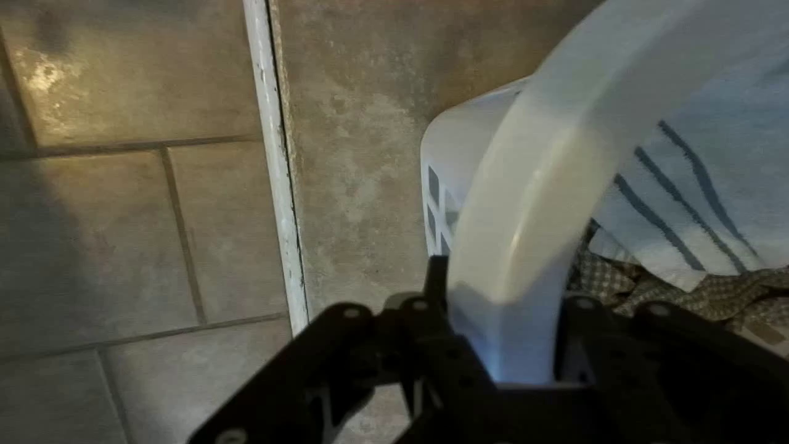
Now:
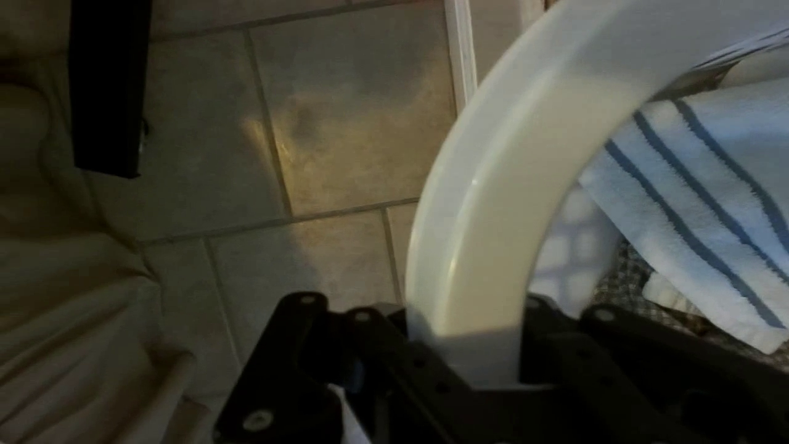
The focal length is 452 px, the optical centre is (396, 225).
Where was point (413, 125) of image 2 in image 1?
[197, 50]
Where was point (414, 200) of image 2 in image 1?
[206, 140]
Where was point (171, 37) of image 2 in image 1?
out of view
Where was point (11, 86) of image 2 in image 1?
out of view
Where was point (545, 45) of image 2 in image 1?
moved
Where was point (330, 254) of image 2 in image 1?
[94, 199]
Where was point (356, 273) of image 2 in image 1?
[130, 223]
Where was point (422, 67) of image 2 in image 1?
out of view
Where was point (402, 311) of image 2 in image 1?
on the gripper
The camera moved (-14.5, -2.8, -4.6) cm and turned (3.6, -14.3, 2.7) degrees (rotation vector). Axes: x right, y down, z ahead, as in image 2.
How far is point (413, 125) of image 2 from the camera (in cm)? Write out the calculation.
Same point in image 1: (197, 50)
Lens distortion: small
With the camera's turn undone = (197, 50) rotated by (-3.6, 14.3, -2.7) degrees = (317, 100)
Disparity in x = 317 − 413 = -96 px
Pixels from centre = 317 − 396 = -79 px
Depth = (focal length × move right − pixels from centre × move ahead) / disparity = (452 × (-14.5) − (-79) × (-4.6)) / (-96) = (-6554 − 363.4) / (-96) = -6917.4 / (-96) = 72.1 cm
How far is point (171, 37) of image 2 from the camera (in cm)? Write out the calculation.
Same point in image 1: out of view, so can't triangulate
Depth by eye ≈ 67.4 cm
